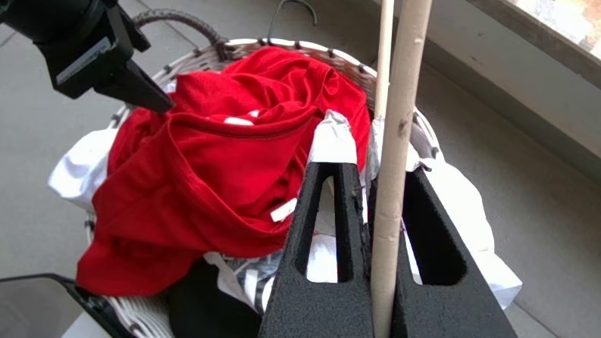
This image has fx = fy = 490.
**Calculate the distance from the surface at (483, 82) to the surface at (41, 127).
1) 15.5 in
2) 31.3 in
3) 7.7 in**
2)

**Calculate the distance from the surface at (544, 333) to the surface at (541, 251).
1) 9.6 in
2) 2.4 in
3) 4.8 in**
3)

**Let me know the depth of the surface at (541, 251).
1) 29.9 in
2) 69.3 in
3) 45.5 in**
1)

